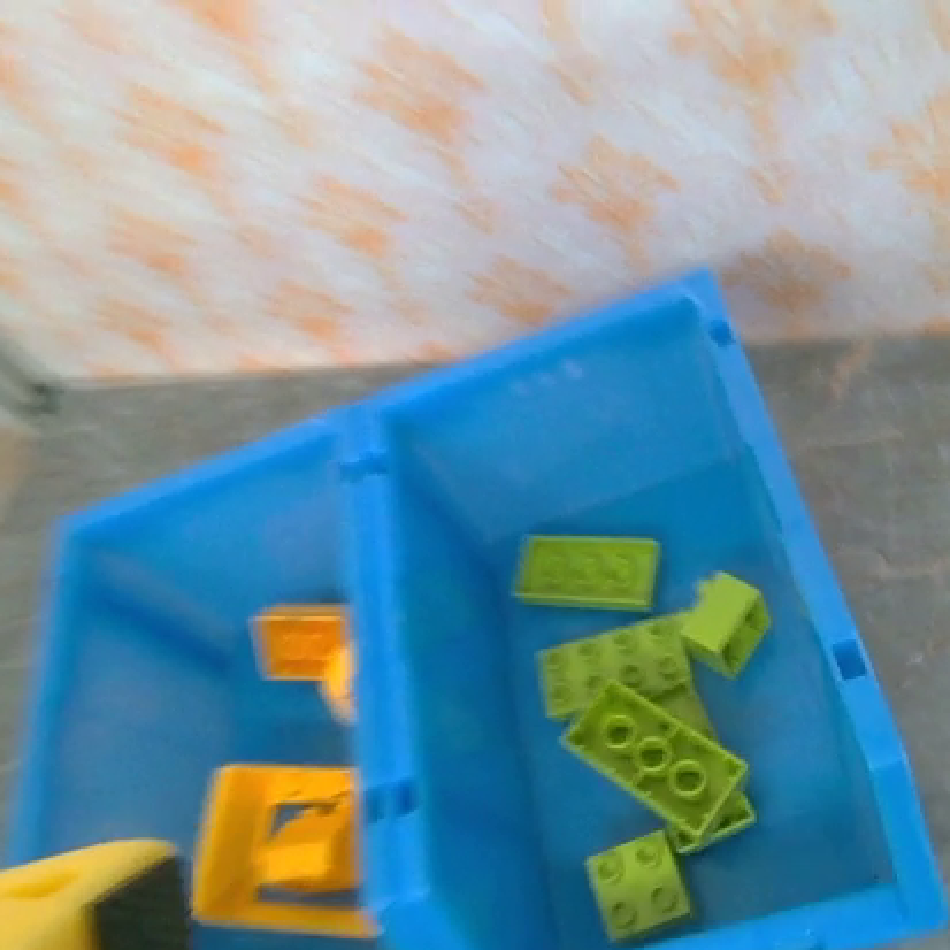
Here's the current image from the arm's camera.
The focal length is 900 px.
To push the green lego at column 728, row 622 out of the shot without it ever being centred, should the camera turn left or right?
left
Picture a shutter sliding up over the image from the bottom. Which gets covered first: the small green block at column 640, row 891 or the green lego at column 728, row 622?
the small green block
